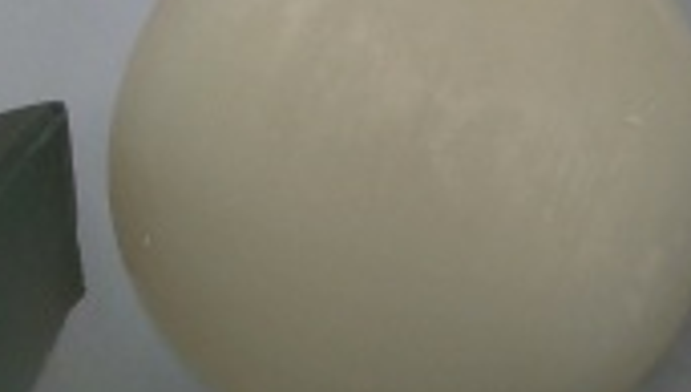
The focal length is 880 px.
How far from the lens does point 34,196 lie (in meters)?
0.086

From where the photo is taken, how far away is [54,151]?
0.090 m

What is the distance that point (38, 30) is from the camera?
0.132m

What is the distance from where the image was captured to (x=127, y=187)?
0.273 feet

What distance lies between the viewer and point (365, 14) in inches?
2.99

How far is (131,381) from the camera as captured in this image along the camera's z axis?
4.94 inches

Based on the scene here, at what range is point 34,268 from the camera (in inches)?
3.37

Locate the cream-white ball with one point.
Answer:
(418, 163)

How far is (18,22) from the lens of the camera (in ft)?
0.435

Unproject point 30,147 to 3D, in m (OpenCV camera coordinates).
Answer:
(-0.031, -0.005, 0.086)
